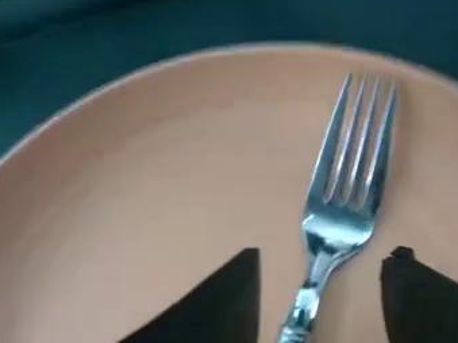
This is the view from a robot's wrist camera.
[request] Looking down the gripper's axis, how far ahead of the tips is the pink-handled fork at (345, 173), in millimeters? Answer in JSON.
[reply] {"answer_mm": 69}
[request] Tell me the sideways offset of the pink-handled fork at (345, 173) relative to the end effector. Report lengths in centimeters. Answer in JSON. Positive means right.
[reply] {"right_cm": 1.5}
